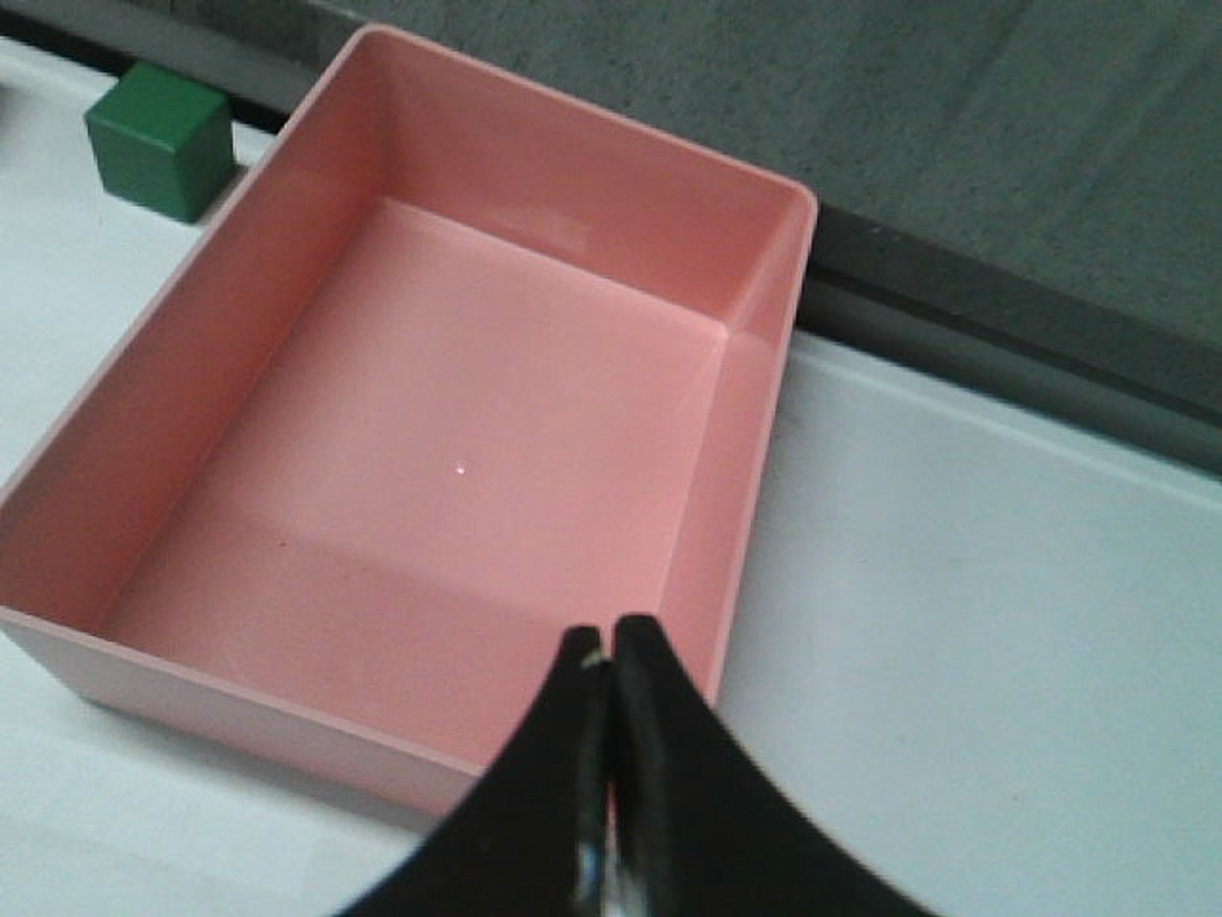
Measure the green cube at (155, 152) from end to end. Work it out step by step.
True size ≈ 6.7 cm
Edges: (136, 201), (185, 79)
Size in pixels = √((185 − 136)² + (201 − 79)²) = 131 px
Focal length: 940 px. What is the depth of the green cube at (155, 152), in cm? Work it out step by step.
Distance from the camera = focal length × true size ÷ size in pixels = 940 × 6.7 ÷ 131 = 48.1 cm
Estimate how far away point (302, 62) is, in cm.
49.2
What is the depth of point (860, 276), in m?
0.515
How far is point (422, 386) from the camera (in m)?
0.472
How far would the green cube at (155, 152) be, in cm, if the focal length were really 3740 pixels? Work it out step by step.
Distance from the camera = focal length × true size ÷ size in pixels = 3740 × 6.7 ÷ 131 = 191.3 cm
